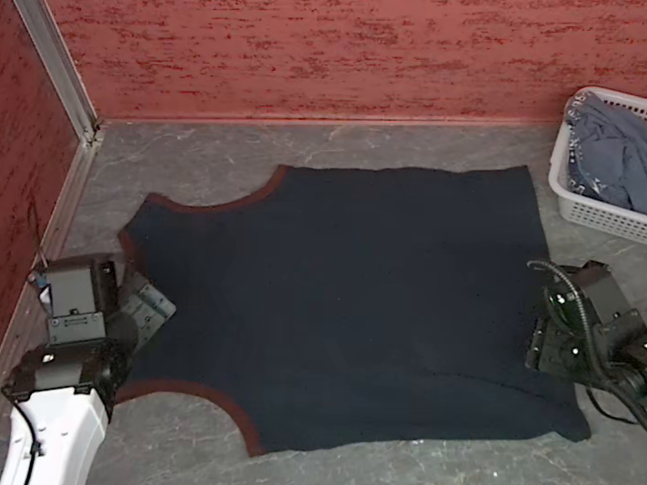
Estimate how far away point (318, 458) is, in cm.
85.3
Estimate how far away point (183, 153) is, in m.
1.198
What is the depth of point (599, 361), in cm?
65.0
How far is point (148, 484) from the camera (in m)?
0.831
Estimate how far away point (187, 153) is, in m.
1.198
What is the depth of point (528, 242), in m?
1.071
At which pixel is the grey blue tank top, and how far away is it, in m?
(612, 155), 1.037 m
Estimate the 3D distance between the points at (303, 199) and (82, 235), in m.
0.365
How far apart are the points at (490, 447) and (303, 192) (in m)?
0.503
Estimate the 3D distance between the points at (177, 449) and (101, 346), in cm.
34.8
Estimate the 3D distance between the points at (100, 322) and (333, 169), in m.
0.609
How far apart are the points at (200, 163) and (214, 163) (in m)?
0.024
